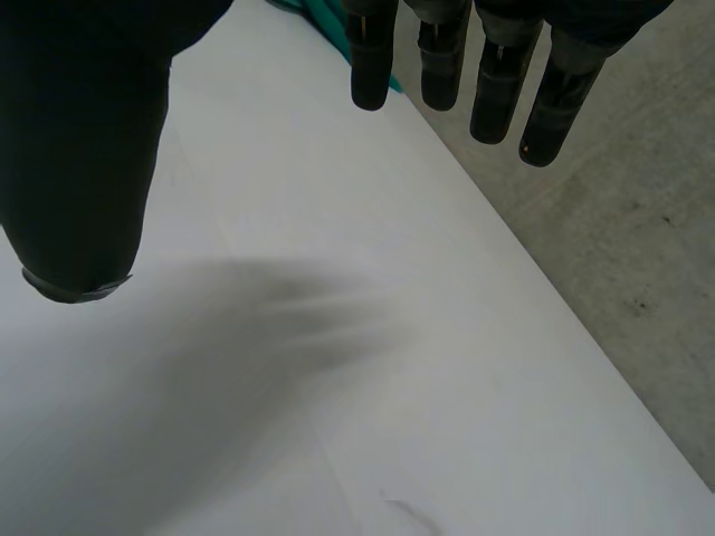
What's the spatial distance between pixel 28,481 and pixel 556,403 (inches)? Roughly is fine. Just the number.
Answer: 16
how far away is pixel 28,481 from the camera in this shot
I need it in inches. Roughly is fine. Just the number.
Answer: 5
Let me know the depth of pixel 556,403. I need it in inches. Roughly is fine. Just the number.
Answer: 16
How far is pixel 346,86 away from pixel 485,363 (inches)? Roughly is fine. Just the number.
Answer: 16
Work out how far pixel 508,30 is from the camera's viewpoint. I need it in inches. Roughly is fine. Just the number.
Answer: 4
